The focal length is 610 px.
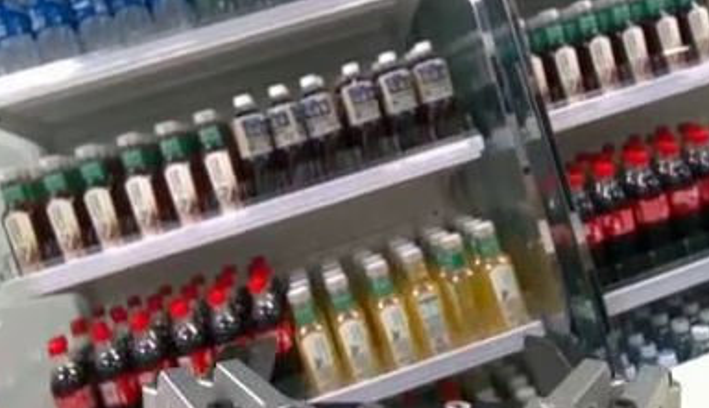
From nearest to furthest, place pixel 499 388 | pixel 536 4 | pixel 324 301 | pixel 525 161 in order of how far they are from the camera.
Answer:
pixel 525 161
pixel 324 301
pixel 499 388
pixel 536 4

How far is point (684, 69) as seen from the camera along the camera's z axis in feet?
3.779

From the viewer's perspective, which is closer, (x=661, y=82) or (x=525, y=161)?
(x=525, y=161)

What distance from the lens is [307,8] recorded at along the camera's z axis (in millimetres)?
1090

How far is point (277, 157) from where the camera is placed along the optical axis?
110.1 cm

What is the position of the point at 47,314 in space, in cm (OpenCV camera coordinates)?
(-62.3, 22.4, 123.8)

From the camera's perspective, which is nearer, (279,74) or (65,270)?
(65,270)

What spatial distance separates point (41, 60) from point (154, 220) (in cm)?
35.7

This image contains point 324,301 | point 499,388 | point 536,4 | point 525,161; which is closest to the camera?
point 525,161

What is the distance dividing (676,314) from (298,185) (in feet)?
2.774

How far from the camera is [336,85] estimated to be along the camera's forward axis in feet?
3.667

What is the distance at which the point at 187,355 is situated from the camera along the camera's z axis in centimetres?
104.4

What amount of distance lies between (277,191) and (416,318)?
336mm

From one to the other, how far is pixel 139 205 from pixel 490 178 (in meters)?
0.633

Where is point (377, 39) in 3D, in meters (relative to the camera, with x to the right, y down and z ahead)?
(0.050, -0.355, 1.316)

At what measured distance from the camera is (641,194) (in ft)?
3.736

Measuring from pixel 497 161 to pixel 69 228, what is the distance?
75.4 centimetres

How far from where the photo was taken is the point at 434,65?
1.123 meters

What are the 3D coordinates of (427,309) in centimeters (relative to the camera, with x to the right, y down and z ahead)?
(13.0, 18.7, 108.3)

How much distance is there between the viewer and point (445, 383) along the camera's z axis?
48.15 inches

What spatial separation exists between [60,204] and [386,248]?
622 millimetres

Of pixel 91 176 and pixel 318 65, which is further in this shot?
pixel 318 65

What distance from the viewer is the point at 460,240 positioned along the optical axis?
3.637 feet
